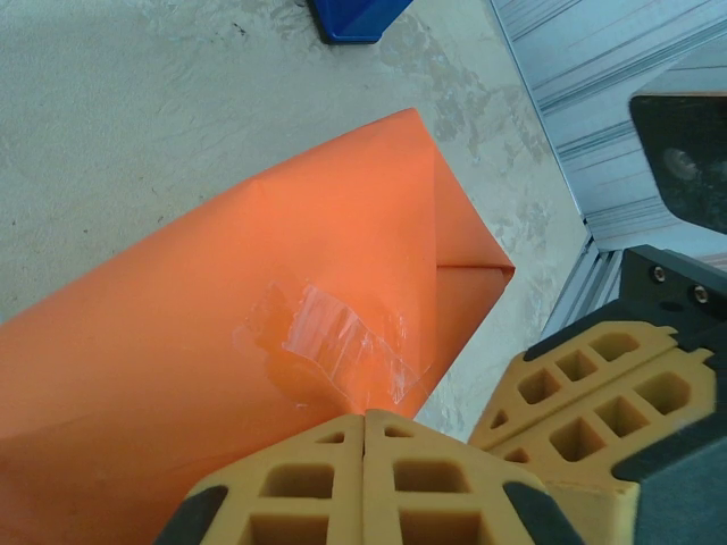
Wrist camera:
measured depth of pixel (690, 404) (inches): 3.9
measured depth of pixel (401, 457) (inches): 2.8
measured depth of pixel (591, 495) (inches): 3.7
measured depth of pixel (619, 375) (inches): 4.4
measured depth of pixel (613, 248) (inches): 27.2
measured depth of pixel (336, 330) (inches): 3.7
